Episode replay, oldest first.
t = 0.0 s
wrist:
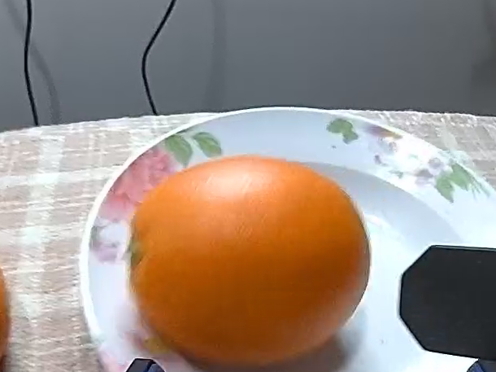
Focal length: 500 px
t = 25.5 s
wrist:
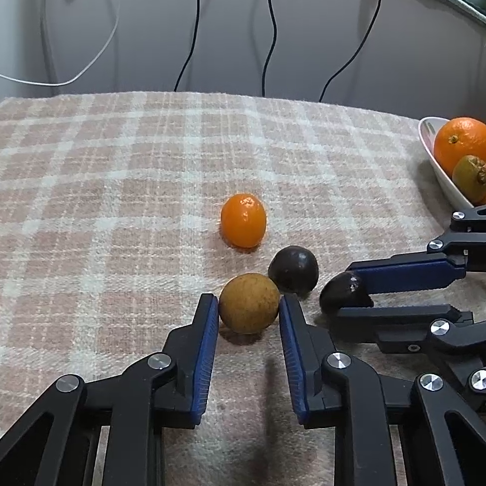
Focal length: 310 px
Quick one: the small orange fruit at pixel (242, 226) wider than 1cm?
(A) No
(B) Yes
(B) Yes

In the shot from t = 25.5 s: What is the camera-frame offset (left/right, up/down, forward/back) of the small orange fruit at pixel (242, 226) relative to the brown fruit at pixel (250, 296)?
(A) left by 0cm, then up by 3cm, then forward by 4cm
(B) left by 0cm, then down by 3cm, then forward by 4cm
(A) left by 0cm, then up by 3cm, then forward by 4cm

